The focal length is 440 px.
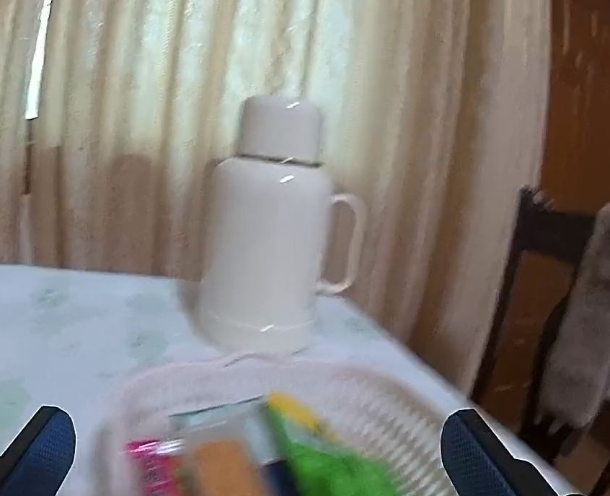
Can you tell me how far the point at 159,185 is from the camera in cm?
92.5

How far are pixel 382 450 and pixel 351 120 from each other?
0.93m

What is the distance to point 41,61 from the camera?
2.496 ft

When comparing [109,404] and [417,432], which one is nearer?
[417,432]

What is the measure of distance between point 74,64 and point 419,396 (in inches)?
34.17

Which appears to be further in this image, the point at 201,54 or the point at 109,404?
the point at 201,54

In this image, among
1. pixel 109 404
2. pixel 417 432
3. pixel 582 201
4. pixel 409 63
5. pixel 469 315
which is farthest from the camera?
pixel 582 201

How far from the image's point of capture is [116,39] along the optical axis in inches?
31.66

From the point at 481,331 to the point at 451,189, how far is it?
0.42m

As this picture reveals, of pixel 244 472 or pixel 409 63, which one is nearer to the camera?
pixel 244 472

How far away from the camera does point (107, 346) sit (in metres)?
0.37

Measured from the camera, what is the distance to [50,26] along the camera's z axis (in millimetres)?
739

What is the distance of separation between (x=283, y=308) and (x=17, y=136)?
0.72 m

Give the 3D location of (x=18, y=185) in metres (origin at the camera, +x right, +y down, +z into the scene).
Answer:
(-0.599, -0.143, 0.792)

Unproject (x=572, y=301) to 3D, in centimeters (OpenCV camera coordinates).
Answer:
(46.0, 8.1, 65.5)

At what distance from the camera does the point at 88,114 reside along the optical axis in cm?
76.2

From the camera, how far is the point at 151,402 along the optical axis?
0.670 ft

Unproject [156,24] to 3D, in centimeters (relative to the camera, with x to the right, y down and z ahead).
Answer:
(-31.6, -50.4, 86.2)

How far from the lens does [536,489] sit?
0.07 metres

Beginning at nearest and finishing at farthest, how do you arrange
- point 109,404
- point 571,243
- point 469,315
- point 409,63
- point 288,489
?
point 288,489 → point 109,404 → point 571,243 → point 409,63 → point 469,315

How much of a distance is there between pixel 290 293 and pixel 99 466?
0.804ft

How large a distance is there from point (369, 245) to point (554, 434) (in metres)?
0.64

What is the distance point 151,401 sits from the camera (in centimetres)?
20.6
